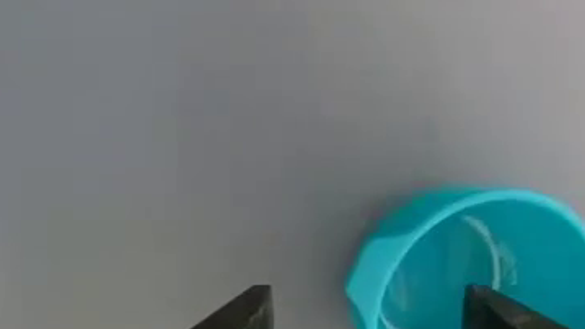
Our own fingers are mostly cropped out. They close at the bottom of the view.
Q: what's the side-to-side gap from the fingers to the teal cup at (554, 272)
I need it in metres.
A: About 0.058 m right.
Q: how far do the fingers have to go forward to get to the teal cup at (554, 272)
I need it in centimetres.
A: Still 5.2 cm.
